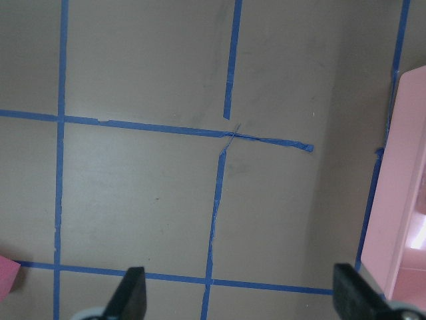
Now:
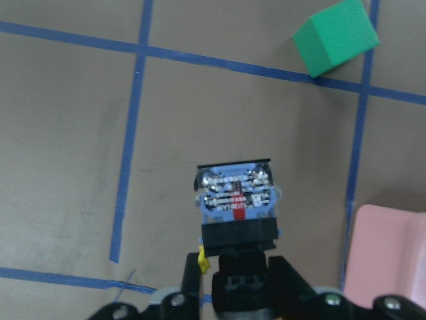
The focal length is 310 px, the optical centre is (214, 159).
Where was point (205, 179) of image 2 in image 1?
moved
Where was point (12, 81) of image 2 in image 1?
out of view
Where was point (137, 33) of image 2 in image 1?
out of view
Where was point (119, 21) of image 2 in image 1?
out of view
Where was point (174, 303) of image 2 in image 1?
on the gripper
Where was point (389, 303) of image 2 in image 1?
on the gripper
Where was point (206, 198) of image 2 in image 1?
moved
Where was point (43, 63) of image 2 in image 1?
out of view
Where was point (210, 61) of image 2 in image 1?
out of view
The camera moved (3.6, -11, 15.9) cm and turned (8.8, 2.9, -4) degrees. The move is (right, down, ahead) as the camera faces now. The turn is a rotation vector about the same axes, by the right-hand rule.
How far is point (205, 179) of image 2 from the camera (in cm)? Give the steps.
Match in image 1: it moved, so can't triangulate
Depth by eye: about 12.7 cm
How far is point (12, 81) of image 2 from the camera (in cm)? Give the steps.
Match in image 1: out of view, so can't triangulate
Depth by eye: about 30.2 cm
